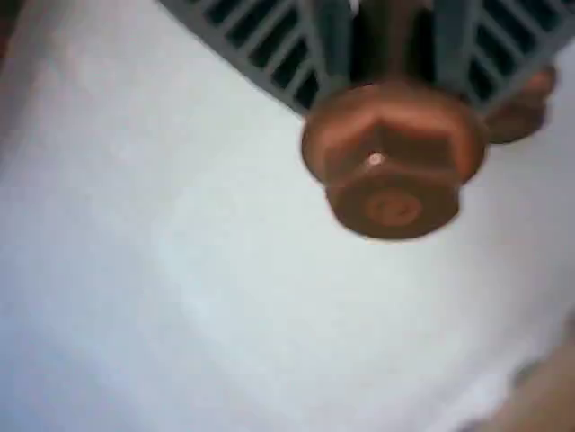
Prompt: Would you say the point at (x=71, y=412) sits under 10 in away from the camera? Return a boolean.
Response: true

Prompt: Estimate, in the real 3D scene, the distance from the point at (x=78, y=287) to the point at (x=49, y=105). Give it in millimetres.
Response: 77 mm

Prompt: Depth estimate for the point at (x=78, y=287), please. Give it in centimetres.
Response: 17.8 cm

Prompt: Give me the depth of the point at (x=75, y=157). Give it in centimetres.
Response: 15.7 cm

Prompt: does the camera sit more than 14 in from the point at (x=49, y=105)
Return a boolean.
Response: false

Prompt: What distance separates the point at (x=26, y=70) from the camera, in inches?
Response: 5.7 in

